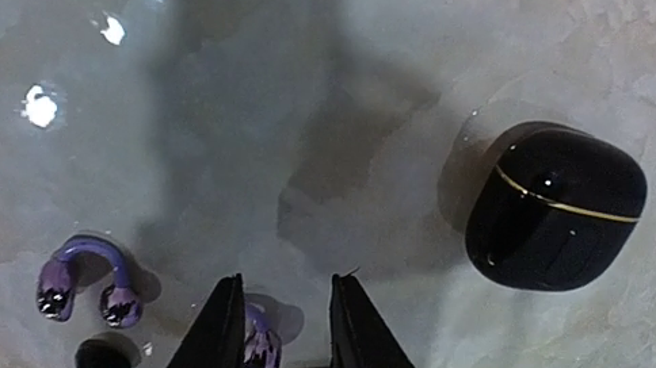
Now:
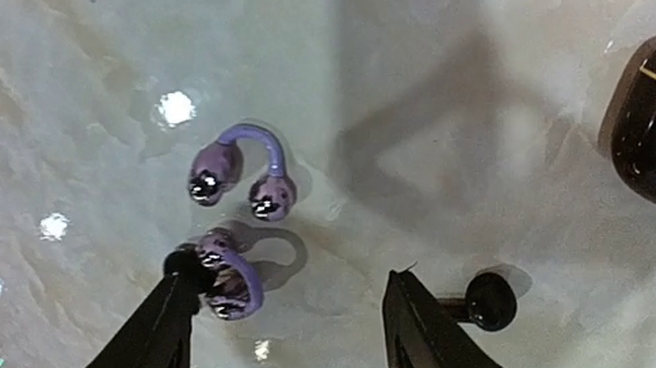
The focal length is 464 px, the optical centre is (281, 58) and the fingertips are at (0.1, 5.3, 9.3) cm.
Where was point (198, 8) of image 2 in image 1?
[19, 121]
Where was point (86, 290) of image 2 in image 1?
out of view
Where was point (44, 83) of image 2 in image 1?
out of view
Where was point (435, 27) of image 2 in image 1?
[272, 141]
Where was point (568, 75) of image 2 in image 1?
[421, 173]
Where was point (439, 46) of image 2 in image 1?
[277, 160]
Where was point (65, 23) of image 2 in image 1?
out of view
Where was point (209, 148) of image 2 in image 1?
[51, 263]
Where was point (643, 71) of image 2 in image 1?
[498, 170]
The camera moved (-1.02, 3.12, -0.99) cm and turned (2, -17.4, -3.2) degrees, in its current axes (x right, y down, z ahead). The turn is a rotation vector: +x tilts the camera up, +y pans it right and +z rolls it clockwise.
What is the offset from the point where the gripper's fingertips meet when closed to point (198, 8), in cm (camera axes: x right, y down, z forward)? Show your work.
In image 1: (19, 121)
Lens distortion: large, but it has little effect on this depth
Without the rotation = (19, 121) rotated by (-2, 17.4, 3.2) degrees = (178, 120)
Disparity in y = 120 - 8 = 112 px
Pixels from centre = 120 - 58 = 62 px
Depth = (focal length * move down - pixels from centre * move ahead) / disparity = (464 * 3.12 - 62 * (-0.99)) / 112 = (1447.68 - (-61.38)) / 112 = 1509.06 / 112 = 13.5 cm
Right of the camera = (x - centre x) * depth / focal length = (198 - 281) * 13.5 / 464 = -2.4 cm
Down from the camera = (y - centre y) * depth / focal length = (8 - 58) * 13.5 / 464 = -1.5 cm
From the fingertips = (right, down, depth) - fingertips = (-2.4, -1.5, 13.5) - (0.1, 5.3, 9.3) = (-2.5, -6.8, 4.2) cm
Between the fingers? no
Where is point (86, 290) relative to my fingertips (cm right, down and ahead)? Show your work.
In image 1: out of view, so can't triangulate
Estimated depth: about 16.8 cm
Right of the camera: about -8.3 cm
Down from the camera: about 9.9 cm
From the fingertips = (right, down, depth) - fingertips = (-8.3, 9.9, 16.8) - (0.1, 5.3, 9.3) = (-8.4, 4.6, 7.5) cm
Between the fingers? no
